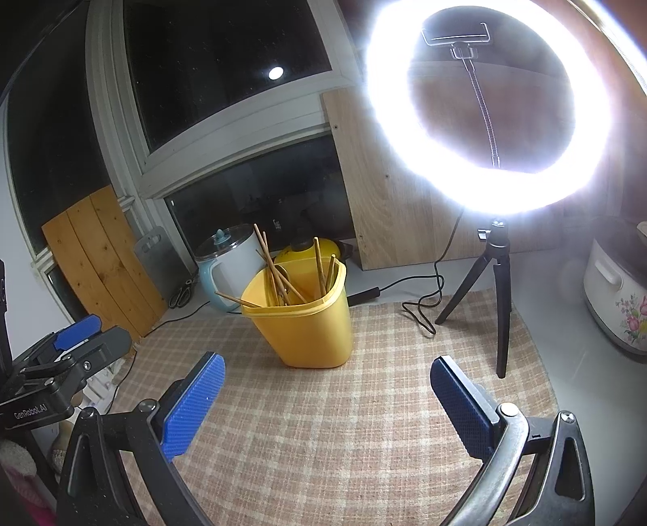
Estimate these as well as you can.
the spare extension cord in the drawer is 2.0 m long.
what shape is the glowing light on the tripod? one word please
ring

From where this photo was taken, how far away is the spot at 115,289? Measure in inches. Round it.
around 20 inches

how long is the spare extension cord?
the spare extension cord is 2.0 m long.

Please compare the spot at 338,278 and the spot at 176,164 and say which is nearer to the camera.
the spot at 338,278

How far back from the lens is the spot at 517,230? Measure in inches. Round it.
around 18 inches

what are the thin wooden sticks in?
they're in a yellow plastic container.

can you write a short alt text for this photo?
a gripper's view of a kitchen counter at night, with a checked cloth and a bright light.

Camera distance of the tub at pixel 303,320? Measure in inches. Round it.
around 12 inches

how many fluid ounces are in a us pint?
there are 16 us fluid ounces in a us pint.

